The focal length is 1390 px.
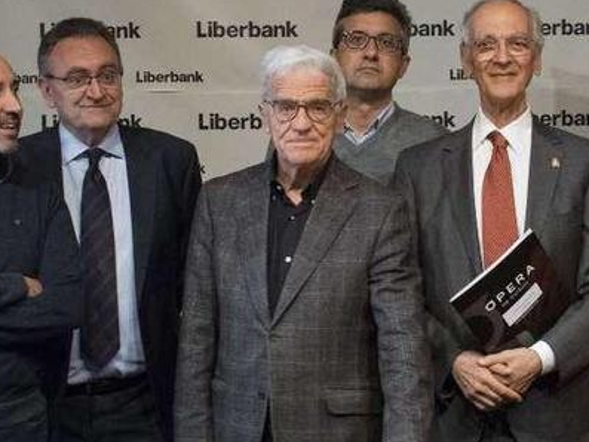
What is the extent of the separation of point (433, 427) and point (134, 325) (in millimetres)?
805

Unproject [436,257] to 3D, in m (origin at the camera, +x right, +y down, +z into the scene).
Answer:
(0.34, 0.09, 3.32)

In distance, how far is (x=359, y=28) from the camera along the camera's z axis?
3.85 metres

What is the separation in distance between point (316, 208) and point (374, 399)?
45cm

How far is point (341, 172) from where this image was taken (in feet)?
10.4

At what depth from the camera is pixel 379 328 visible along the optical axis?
10.1ft

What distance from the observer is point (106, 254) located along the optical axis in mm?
3537

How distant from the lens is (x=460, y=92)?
4824 millimetres

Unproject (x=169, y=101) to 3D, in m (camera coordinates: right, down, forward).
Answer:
(-0.43, -0.42, 4.88)

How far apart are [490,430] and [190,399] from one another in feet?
2.33

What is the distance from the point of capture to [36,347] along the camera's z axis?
334 centimetres

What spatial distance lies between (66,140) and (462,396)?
122 centimetres

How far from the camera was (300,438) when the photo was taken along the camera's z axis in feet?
10.1

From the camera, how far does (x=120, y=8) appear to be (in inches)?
192

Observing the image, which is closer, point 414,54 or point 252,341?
point 252,341

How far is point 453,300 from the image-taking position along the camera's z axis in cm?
312

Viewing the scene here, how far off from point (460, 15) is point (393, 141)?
1143mm

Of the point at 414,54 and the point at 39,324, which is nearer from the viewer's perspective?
the point at 39,324

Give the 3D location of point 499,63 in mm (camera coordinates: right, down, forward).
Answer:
(494, -382, 3332)

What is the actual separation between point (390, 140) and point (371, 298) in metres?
0.82

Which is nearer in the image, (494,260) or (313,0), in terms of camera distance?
(494,260)
